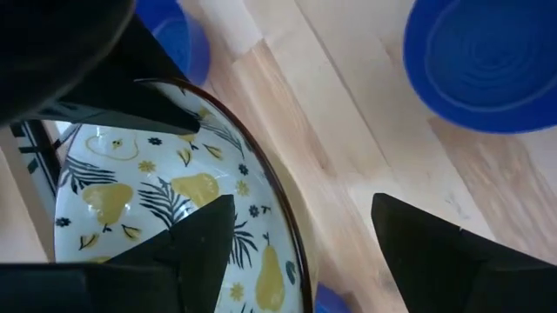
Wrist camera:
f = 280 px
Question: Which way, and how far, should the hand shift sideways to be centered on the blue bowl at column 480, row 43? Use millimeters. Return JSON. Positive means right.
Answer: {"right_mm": 150}

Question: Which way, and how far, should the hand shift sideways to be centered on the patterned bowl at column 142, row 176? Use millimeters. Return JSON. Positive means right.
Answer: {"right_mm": -94}

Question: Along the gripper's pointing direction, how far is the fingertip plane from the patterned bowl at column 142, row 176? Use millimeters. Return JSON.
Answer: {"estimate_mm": 59}

